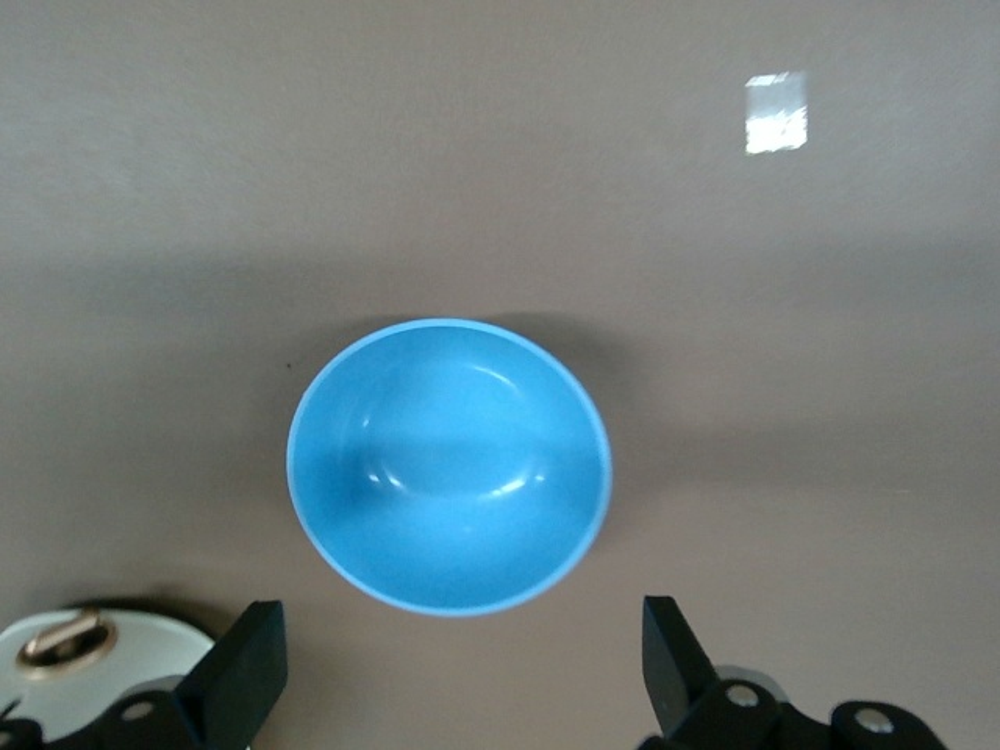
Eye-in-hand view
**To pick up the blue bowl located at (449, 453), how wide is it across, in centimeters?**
It's about 13.4 centimeters across.

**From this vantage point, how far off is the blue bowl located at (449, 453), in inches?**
11.9 inches, roughly.

